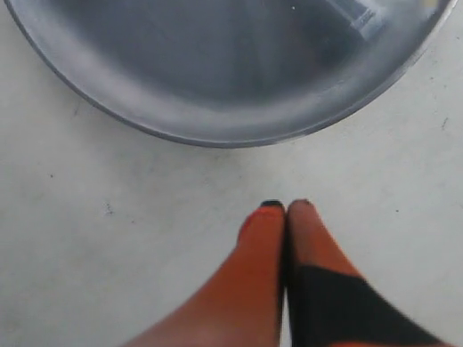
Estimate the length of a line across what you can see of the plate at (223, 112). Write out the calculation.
True size ≈ 22.5 cm
Edges: (24, 34), (431, 34)
Size in the image = 431 − 24 = 407 px
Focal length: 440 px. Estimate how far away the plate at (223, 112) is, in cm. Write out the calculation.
Distance = focal length × true size / size in the image = 440 × 22.5 / 407 = 24.3 cm
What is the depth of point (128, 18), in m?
0.250
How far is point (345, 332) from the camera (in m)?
0.062
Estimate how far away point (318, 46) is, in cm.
24.8
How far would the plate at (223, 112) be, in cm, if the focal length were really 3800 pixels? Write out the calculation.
Distance = focal length × true size / size in the image = 3800 × 22.5 / 407 = 210.1 cm
